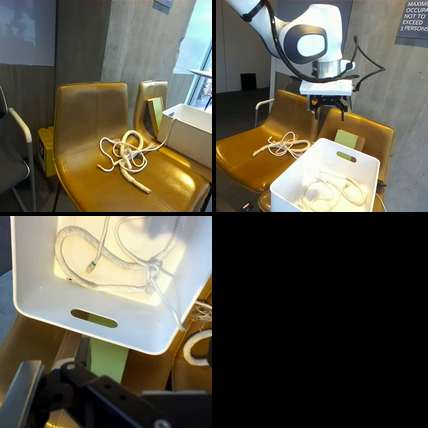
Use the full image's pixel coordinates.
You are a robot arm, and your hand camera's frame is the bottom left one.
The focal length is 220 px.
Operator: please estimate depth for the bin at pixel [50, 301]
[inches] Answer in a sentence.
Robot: It's about 15.9in away.
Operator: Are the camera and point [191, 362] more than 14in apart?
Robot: yes
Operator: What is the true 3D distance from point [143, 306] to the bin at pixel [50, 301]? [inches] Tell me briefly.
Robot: Around 7.2in.
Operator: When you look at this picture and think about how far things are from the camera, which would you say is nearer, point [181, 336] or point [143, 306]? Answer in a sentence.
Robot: Point [143, 306] is the nearer one.
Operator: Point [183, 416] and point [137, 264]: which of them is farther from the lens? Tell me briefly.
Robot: Farther: point [137, 264]
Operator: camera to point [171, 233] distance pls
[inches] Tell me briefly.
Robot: Somewhere near 16.4in.
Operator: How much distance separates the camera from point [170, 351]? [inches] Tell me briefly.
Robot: About 21.4in.
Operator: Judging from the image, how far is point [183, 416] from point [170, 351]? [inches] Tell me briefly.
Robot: Estimated: 19.0in.
